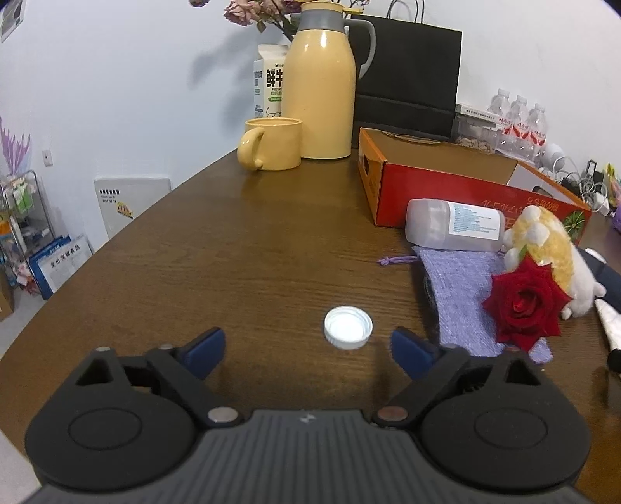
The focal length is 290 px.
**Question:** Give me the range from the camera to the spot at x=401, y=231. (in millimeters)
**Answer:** Approximately 295 mm

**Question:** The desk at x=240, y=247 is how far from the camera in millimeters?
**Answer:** Approximately 256 mm

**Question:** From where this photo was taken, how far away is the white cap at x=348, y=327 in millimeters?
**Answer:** Approximately 172 mm

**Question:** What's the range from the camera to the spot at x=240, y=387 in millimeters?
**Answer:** Approximately 143 mm

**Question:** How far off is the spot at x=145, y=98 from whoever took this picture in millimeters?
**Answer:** Approximately 723 mm

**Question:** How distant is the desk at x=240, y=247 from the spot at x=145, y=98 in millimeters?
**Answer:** Approximately 835 mm

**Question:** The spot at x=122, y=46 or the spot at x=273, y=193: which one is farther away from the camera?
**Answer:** The spot at x=122, y=46

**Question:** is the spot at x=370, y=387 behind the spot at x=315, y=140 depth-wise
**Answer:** No

